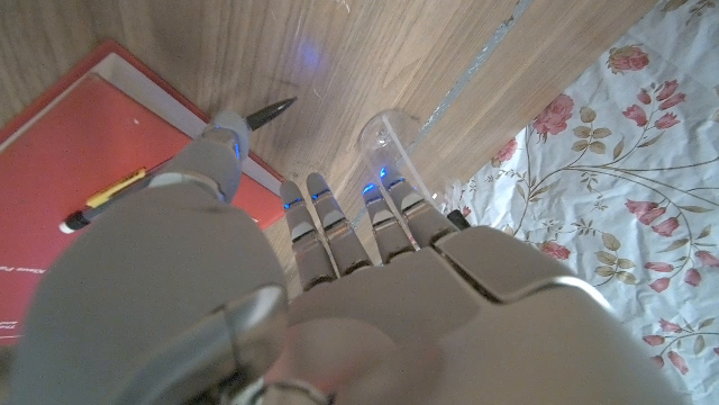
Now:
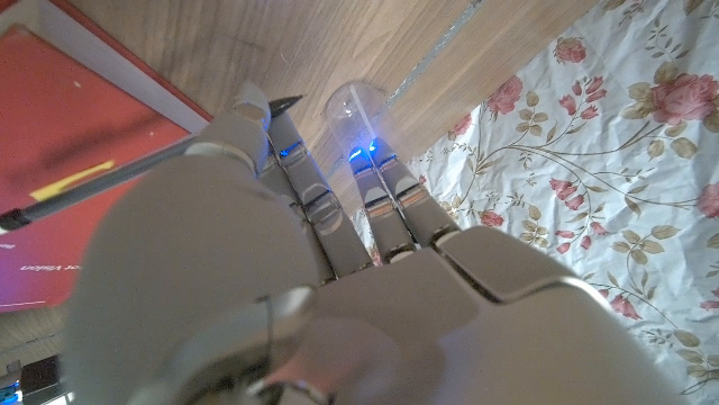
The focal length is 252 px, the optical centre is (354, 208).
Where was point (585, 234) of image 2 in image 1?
[690, 267]
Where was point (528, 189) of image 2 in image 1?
[597, 214]
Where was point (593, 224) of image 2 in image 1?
[699, 253]
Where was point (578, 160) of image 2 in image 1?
[660, 176]
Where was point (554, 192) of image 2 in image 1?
[634, 216]
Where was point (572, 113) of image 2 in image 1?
[642, 123]
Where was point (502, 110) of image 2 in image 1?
[552, 131]
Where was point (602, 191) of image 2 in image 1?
[704, 211]
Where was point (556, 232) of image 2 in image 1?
[646, 264]
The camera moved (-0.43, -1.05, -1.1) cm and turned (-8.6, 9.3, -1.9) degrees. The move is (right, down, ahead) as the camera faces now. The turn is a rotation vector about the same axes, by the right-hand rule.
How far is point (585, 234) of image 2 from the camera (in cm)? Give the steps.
Match in image 1: (690, 267)
Lens distortion: small
With the camera's turn undone = (690, 267) rotated by (8.6, -9.3, 1.9) degrees = (589, 230)
Parallax in x = 589 − 585 = 4 px, too small to triangulate
Depth ≈ 40.1 cm
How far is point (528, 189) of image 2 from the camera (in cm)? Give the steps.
Match in image 1: (597, 214)
Lens distortion: small
With the camera's turn undone = (597, 214) rotated by (8.6, -9.3, 1.9) degrees = (529, 184)
Parallax in y = 184 − 189 = -5 px, too small to triangulate
Depth ≈ 44.3 cm
